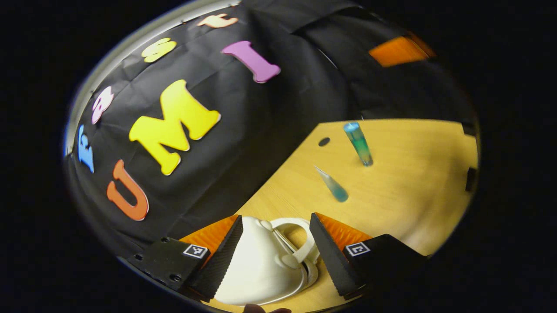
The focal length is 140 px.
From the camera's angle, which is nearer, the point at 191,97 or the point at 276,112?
the point at 191,97

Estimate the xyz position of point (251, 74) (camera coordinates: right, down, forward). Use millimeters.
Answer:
(-107, -375, 449)

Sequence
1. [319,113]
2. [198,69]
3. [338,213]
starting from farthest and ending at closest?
[319,113] > [198,69] > [338,213]

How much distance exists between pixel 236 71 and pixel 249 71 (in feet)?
0.175

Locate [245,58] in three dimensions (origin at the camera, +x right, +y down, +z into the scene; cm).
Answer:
(-13.3, -46.3, 41.2)

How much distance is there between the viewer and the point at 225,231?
0.094 m

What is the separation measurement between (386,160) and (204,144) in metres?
0.565

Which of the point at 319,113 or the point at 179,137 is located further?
the point at 319,113

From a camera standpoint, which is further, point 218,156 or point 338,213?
point 218,156

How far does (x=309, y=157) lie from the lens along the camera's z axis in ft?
1.586

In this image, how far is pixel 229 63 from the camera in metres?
0.406

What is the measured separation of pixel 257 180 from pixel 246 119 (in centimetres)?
28.1

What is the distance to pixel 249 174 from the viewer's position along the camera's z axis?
1.789 feet

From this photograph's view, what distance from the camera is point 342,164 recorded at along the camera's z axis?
35.1 cm

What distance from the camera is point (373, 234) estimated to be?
0.530 feet

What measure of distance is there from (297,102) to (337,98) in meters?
0.227

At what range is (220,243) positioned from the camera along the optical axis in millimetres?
75

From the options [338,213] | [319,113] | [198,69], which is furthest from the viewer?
[319,113]

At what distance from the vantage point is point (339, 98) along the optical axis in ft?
1.968

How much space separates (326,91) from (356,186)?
546 millimetres

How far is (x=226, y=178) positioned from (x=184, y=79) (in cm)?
49.8

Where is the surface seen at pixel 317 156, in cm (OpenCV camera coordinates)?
(13.4, -0.6, 46.0)

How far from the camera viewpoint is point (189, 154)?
1.419 ft
